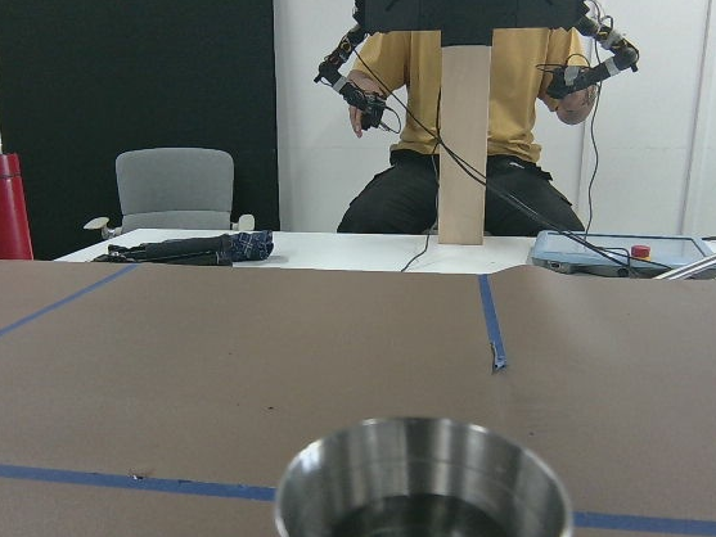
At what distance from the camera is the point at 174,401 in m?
0.380

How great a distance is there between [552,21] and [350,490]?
1.180 metres

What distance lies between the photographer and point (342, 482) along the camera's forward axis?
0.120m

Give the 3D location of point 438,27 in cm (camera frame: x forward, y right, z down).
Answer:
(115.3, 15.7, -46.7)

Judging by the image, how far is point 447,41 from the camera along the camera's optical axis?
1158 mm

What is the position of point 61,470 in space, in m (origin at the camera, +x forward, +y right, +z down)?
(0.310, -0.153, 0.104)

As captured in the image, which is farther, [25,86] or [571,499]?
[25,86]

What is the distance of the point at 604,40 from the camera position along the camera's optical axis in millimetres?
1173

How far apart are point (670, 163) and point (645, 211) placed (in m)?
0.208

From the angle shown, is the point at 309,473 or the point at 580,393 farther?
the point at 580,393

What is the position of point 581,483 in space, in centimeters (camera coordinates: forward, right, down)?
(29.3, 11.0, 10.6)

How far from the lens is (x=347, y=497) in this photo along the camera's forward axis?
120 millimetres

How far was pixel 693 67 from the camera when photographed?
2291 millimetres

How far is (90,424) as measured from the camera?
0.354 metres

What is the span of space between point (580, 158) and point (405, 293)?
6.835 ft

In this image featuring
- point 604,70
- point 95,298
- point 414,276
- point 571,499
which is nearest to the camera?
point 571,499

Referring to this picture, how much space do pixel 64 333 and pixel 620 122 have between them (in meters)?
2.366

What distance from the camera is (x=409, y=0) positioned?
1152 mm

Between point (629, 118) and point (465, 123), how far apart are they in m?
1.489

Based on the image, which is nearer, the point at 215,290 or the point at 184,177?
the point at 215,290

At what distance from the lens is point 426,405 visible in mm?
372

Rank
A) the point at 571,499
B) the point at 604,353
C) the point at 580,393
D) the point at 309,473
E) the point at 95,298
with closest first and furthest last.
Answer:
1. the point at 309,473
2. the point at 571,499
3. the point at 580,393
4. the point at 604,353
5. the point at 95,298

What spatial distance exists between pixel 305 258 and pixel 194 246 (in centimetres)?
21.7
